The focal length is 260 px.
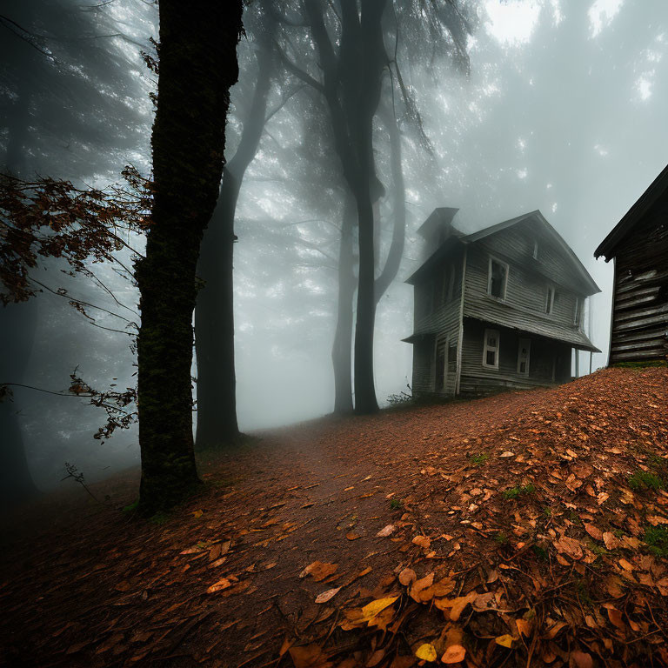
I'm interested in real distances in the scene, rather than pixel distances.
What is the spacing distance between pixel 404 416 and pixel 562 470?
7092 millimetres

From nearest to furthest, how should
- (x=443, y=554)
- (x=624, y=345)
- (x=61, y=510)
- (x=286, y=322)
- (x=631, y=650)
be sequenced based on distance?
1. (x=631, y=650)
2. (x=443, y=554)
3. (x=61, y=510)
4. (x=624, y=345)
5. (x=286, y=322)

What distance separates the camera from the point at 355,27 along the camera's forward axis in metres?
11.6

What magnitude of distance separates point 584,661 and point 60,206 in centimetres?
507

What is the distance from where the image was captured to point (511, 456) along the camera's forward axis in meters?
2.80

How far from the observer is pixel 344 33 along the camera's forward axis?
11.7m

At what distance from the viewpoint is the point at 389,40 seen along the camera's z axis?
42.8ft

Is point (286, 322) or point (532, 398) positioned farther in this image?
point (286, 322)

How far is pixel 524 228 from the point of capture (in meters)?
14.1

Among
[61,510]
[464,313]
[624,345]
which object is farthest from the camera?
[464,313]

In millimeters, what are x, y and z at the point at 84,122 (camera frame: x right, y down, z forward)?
(-12357, -10502, 13008)

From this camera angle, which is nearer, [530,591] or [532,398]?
[530,591]

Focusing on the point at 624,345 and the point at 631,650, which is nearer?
the point at 631,650

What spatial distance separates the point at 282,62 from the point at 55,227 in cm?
1367

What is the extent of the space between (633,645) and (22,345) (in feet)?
63.7

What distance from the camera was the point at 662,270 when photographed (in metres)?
7.23

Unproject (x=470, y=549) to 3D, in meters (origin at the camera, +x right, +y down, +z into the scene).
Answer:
(0.87, 1.37, 1.67)

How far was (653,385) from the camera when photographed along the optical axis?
5.27 meters

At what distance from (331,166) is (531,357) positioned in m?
14.5

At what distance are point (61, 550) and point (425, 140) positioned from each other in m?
18.1

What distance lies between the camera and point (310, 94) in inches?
496

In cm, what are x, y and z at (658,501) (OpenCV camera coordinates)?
(268, 138, 216)

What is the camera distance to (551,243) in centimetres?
1482
